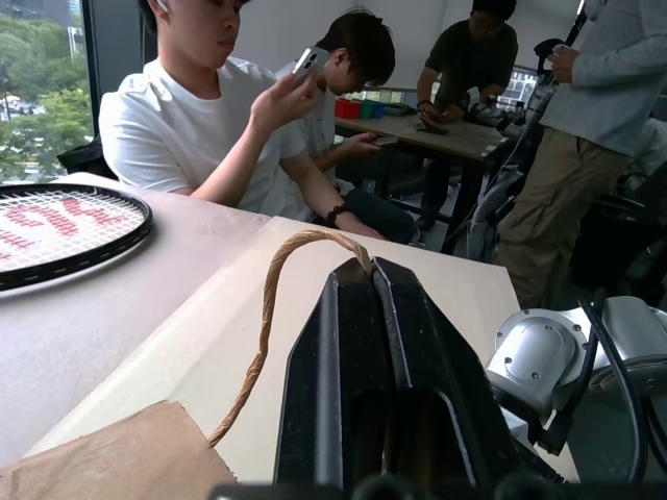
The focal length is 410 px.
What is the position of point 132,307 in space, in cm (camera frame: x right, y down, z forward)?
(-19.2, 5.3, 38.8)

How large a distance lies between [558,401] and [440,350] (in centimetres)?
25.3

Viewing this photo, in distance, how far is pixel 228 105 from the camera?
85.1 centimetres

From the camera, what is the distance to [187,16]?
2.252 ft

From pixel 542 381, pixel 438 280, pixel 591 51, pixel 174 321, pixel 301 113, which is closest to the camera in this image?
pixel 542 381

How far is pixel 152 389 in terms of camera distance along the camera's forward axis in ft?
1.009

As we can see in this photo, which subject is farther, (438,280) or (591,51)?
(591,51)

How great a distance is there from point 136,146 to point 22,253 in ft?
1.230

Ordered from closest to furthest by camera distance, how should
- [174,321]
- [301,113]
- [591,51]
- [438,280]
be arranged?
[174,321] < [438,280] < [301,113] < [591,51]

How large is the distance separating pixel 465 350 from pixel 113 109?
828mm

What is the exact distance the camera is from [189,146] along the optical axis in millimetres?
783

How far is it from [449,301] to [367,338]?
1.438 feet

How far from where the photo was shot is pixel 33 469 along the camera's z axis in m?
0.130

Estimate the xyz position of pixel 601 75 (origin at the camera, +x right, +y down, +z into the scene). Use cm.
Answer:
(69.4, -46.2, 104.2)

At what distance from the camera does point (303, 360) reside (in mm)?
66

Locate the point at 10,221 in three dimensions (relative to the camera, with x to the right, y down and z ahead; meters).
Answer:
(-0.365, -0.036, 0.453)

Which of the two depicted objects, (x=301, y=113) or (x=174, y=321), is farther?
(x=301, y=113)

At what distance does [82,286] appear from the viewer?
401 millimetres

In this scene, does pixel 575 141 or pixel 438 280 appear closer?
pixel 438 280

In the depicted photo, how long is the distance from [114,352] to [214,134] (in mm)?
595

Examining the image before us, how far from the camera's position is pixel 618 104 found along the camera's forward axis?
1.065m

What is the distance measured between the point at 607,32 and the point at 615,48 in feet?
0.162

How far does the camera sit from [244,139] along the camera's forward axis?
744mm
